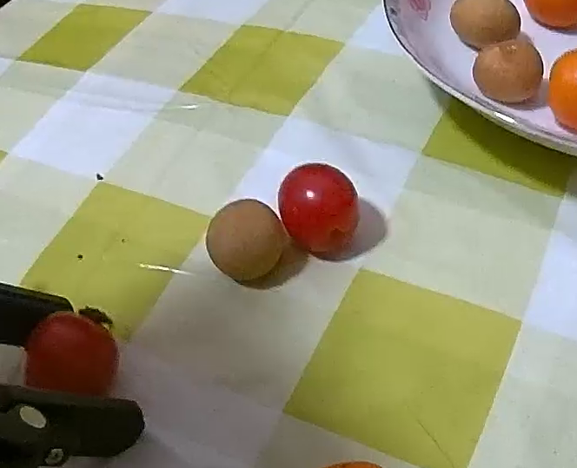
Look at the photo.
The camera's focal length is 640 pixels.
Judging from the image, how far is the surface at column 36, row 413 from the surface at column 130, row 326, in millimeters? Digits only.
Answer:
71
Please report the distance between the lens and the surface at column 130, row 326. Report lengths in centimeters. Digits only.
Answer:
21
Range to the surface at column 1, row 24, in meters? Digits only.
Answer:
0.35
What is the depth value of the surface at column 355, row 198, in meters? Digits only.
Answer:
0.21
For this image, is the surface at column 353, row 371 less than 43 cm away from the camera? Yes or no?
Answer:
yes
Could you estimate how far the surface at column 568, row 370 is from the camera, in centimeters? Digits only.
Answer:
18
